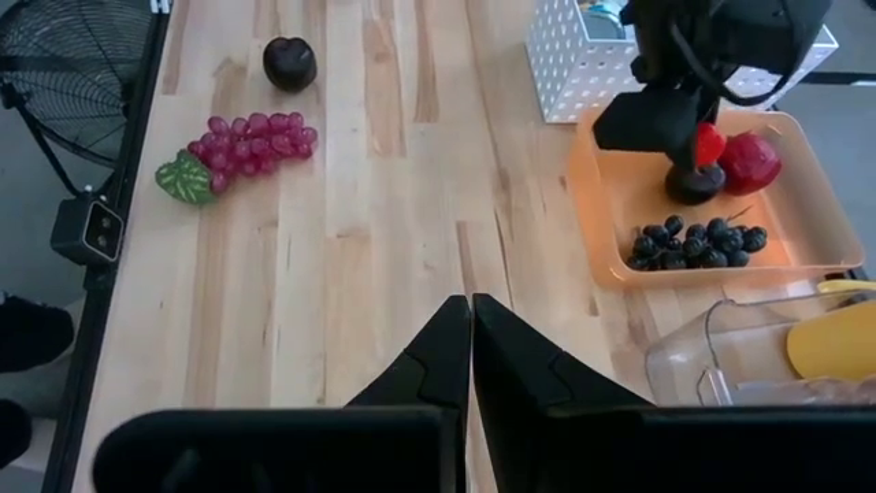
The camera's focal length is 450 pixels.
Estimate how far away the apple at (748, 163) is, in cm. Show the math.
Real size ≈ 6.2 cm
Endpoints: (737, 136), (759, 190)
Size in pixels = √((759 - 737)² + (190 - 136)²) = 58 px
Depth = focal length · real size / size in pixels = 450 · 6.2 / 58 = 48.1 cm
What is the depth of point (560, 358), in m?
0.07
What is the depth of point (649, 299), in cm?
45.2
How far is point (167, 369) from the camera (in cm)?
37.5
